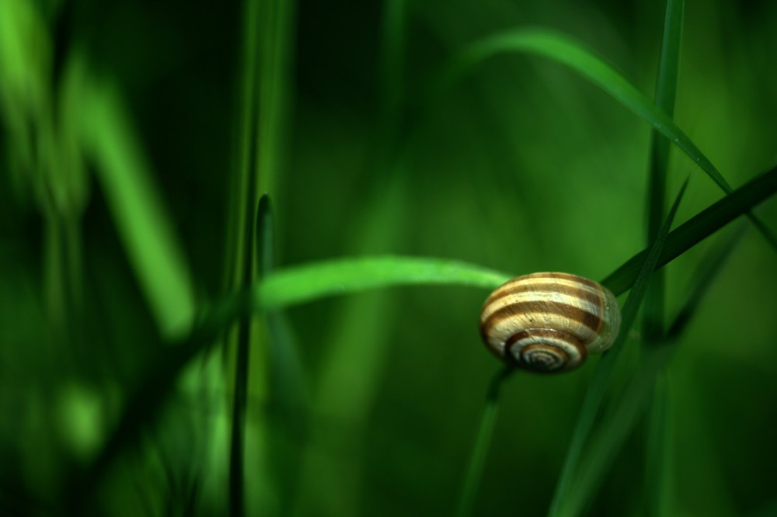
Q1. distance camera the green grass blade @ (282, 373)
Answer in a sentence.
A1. The green grass blade @ (282, 373) has a depth from the camera of 11.4 cm.

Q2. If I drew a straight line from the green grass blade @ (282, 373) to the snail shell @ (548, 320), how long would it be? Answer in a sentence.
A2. The distance separating the green grass blade @ (282, 373) and the snail shell @ (548, 320) is roughly 3.4 cm.

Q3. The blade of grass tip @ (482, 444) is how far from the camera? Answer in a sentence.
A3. The depth of the blade of grass tip @ (482, 444) is 10.8 cm.

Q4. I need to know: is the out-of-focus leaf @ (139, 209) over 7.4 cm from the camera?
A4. yes

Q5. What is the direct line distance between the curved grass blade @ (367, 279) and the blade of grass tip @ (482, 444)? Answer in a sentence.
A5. The straight-line distance between the curved grass blade @ (367, 279) and the blade of grass tip @ (482, 444) is 2.4 cm.

